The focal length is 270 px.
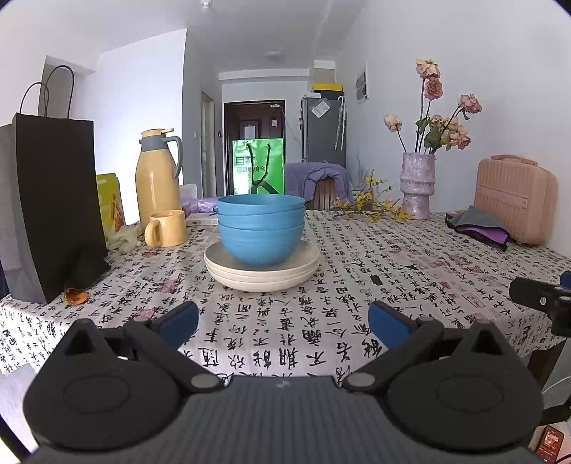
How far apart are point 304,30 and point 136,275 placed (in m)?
3.524

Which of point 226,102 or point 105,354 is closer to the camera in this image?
point 105,354

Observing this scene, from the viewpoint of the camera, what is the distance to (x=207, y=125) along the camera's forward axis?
3.994 meters

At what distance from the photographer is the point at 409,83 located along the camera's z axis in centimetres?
143.7

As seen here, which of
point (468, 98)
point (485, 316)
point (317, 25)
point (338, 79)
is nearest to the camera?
point (485, 316)

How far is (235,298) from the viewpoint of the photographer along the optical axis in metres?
0.384

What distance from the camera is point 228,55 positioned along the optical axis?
3.437 m

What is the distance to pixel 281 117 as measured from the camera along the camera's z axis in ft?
15.692

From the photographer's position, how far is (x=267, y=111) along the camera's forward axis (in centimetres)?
475.2

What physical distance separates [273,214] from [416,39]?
1.691m

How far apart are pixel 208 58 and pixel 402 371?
459.8 centimetres

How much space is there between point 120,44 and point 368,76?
3.124 m

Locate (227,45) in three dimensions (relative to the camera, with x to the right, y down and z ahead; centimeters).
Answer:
(-80.4, -274.2, 303.7)

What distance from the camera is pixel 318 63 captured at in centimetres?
348.6

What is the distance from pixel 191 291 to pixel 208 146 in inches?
166.69

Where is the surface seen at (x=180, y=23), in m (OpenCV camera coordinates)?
(-1.212, -2.509, 2.183)

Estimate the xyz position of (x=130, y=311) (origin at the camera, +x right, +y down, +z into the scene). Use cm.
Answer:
(-22.3, 10.6, 33.1)

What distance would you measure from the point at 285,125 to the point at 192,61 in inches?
92.02

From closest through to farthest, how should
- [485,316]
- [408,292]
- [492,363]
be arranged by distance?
[492,363], [485,316], [408,292]

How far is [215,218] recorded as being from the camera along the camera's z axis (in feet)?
2.702

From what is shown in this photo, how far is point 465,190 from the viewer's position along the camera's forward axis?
102.3cm

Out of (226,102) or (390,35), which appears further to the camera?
(226,102)

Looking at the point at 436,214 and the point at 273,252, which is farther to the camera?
the point at 436,214
